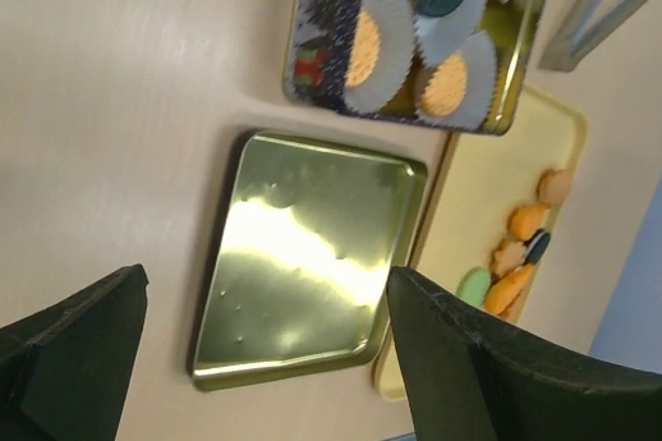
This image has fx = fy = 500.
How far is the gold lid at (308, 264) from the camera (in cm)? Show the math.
Actual size ≈ 17.6 cm
Edge pixels: (285, 377), (334, 142)
Size in pixels = √((334 − 285)² + (377 − 142)²) = 240 px
Distance = focal length × actual size / size in pixels = 500 × 17.6 / 240 = 36.7 cm
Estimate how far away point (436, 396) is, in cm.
10.5
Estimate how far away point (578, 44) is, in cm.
46.2
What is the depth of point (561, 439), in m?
0.057
